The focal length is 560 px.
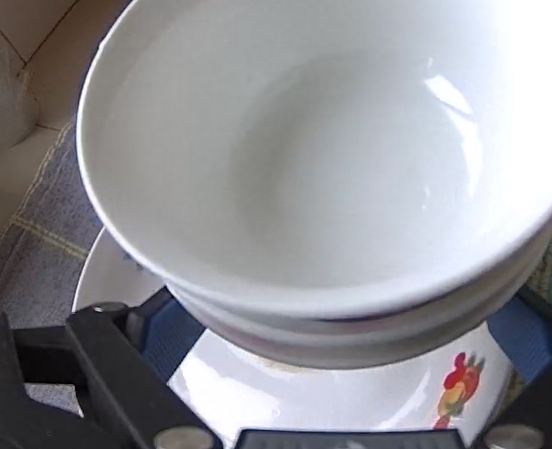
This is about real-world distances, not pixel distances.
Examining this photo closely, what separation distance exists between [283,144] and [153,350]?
0.216 feet

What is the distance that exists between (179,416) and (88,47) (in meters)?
0.417

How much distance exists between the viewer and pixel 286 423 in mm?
229

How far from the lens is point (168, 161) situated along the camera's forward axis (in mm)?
133

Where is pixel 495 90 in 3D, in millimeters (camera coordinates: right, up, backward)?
(54, 33, -130)

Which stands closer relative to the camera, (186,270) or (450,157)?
(186,270)

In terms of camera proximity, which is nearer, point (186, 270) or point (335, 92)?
point (186, 270)

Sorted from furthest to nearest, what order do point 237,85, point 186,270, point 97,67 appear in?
point 237,85 > point 97,67 > point 186,270

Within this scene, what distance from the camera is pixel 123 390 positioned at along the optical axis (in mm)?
80

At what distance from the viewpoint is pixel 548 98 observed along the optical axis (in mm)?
107

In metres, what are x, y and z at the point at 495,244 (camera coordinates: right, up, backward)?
(0.033, -0.004, -0.081)

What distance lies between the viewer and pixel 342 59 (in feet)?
0.495

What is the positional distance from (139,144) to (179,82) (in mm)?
22

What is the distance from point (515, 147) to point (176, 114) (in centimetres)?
8.2

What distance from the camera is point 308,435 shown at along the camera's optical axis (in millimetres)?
65

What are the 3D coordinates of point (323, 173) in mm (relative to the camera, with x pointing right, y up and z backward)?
(12, 13, -147)

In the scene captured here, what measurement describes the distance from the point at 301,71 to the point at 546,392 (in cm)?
10.9

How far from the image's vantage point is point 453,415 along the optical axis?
17.4cm

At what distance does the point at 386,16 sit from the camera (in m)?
0.141

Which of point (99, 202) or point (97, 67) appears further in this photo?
point (97, 67)

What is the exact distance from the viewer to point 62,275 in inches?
12.28

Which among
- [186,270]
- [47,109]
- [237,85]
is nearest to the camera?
[186,270]

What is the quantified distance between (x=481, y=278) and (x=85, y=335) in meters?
0.070
